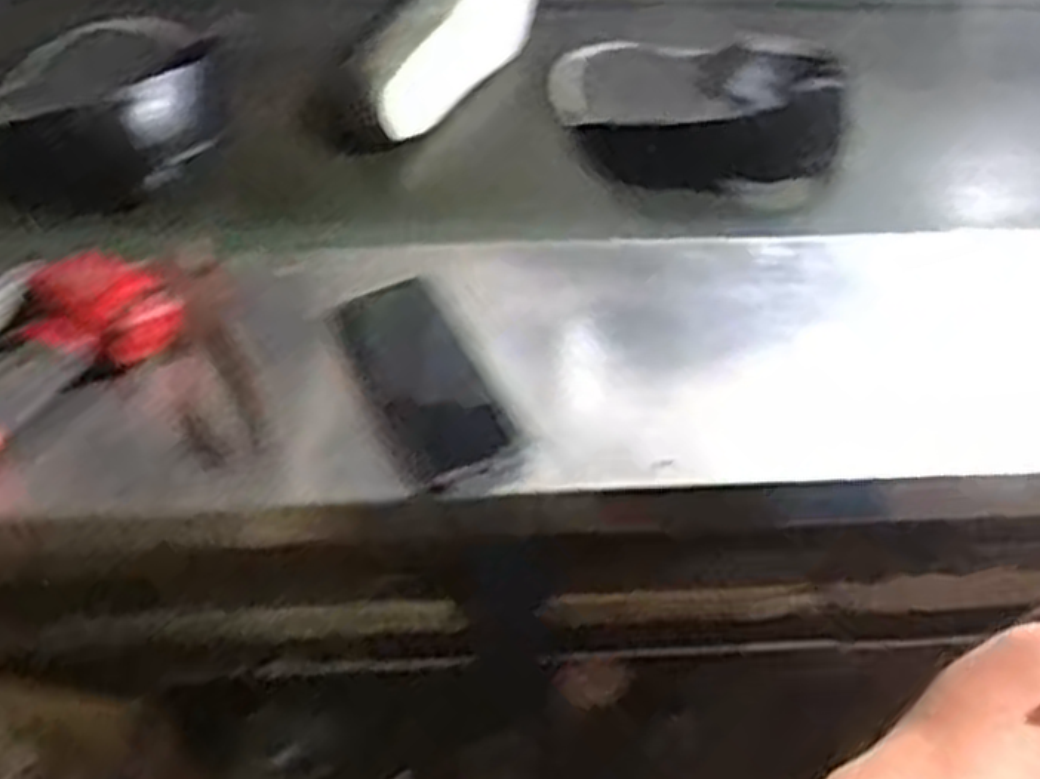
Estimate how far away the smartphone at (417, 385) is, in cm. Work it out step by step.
Opposite edges: (365, 293), (485, 486)
Actual span parallel to the image plane ≈ 15.9 cm
Span in pixels = √((485 − 365)² + (486 − 293)²) = 227 px
Focal length ≈ 1190 px
Distance from the camera = focal length × actual span ÷ span in pixels = 1190 × 15.9 ÷ 227 = 83.4 cm
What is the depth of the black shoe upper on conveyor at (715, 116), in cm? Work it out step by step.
Opposite edges: (554, 118), (847, 110)
Actual span parallel to the image plane ≈ 27.6 cm
Span in pixels = √((847 − 554)² + (118 − 110)²) = 293 px
Distance from the camera = focal length × actual span ÷ span in pixels = 1190 × 27.6 ÷ 293 = 112.1 cm
